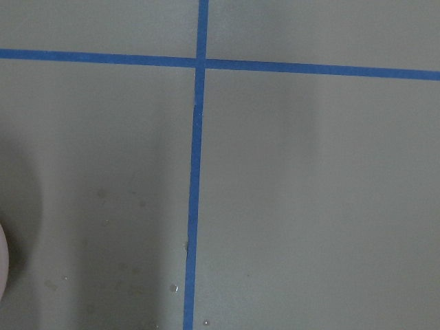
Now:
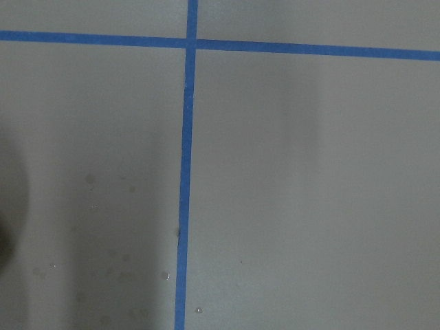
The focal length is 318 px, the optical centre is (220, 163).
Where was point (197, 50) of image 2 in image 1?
[207, 69]
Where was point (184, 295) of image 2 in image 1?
[192, 308]
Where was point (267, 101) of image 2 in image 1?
[274, 119]
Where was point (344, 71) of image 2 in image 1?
[348, 90]
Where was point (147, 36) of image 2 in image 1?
[158, 55]
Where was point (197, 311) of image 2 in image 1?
[205, 323]
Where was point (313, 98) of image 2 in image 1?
[318, 116]
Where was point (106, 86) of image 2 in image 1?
[119, 104]
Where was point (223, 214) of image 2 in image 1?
[230, 228]
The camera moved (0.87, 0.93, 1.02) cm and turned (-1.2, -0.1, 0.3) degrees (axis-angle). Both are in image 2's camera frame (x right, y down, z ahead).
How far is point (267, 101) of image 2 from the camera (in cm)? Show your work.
Match in image 1: (274, 119)
Lens distortion: small
Corrected for the turn = (274, 119) rotated by (1.2, 0.1, -0.3) degrees = (274, 112)
Disparity in y = 112 - 101 = 11 px
Pixels from centre = 112 - 163 = -51 px
Depth = (focal length * move down - pixels from centre * move ahead) / disparity = (318 * 0.93 - (-51) * 1.02) / 11 = (295.74 - (-52.02)) / 11 = 347.76 / 11 = 31.6 cm
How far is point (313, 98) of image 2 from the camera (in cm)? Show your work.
Match in image 1: (318, 116)
Lens distortion: small
Corrected for the turn = (318, 116) rotated by (1.2, 0.1, -0.3) degrees = (319, 109)
Disparity in y = 109 - 98 = 11 px
Pixels from centre = 109 - 163 = -54 px
Depth = (focal length * move down - pixels from centre * move ahead) / disparity = (318 * 0.93 - (-54) * 1.02) / 11 = (295.74 - (-55.08)) / 11 = 350.82 / 11 = 31.9 cm
